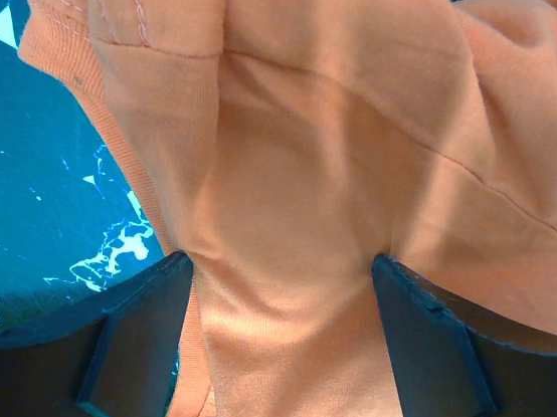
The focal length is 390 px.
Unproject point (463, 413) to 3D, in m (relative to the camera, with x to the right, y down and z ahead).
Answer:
(0.035, 0.038, 0.072)

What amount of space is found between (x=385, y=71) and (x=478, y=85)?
0.97 inches

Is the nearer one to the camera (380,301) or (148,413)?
(148,413)

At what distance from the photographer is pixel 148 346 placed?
103 millimetres

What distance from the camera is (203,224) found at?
12.8 cm

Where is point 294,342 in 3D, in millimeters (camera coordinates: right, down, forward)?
(6, 51, 150)

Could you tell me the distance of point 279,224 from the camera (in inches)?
5.08

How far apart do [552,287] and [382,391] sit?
7.3cm

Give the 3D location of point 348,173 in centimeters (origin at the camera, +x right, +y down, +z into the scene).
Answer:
(2.2, -1.1, 12.4)

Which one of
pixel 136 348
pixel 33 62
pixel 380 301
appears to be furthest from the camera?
pixel 380 301

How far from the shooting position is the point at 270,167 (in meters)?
0.12

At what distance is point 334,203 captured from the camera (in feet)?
0.42

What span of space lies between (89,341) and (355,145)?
0.09 m

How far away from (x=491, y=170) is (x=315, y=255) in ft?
0.20

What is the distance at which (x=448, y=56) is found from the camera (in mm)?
98

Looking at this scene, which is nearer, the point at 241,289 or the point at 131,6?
the point at 131,6

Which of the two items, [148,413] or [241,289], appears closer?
[148,413]

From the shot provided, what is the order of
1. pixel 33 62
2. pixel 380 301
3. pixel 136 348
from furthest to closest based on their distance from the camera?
pixel 380 301 > pixel 33 62 > pixel 136 348

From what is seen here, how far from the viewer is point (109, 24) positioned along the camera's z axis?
0.10m

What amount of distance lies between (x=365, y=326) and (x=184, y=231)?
77 millimetres

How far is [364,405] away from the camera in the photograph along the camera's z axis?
0.508ft

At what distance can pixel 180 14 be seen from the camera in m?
0.10
